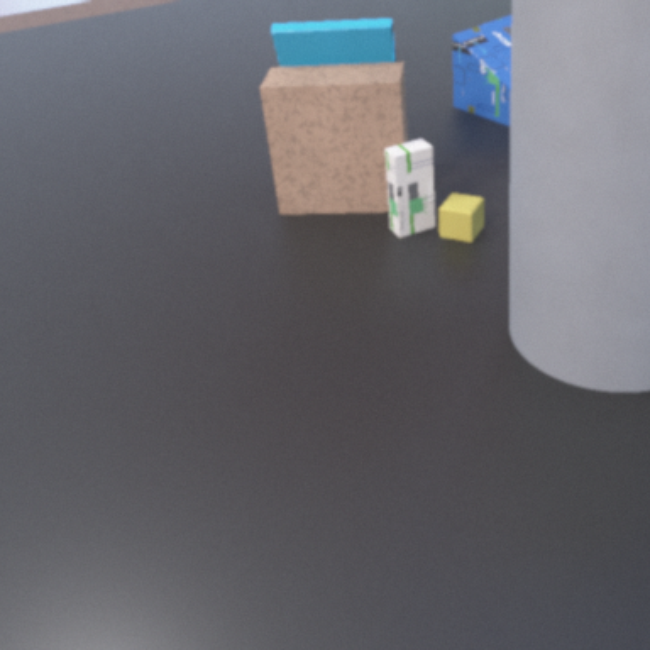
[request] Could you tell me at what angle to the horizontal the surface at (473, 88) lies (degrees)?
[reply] 90 deg
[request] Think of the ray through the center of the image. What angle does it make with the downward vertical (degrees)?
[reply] 55 deg
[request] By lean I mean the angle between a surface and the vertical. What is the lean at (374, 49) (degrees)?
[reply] 22 deg
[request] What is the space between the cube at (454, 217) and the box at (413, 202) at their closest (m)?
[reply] 0.008 meters
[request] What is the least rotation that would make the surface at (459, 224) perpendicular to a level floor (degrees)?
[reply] 0 deg
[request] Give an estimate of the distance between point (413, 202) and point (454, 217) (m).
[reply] 0.029 meters
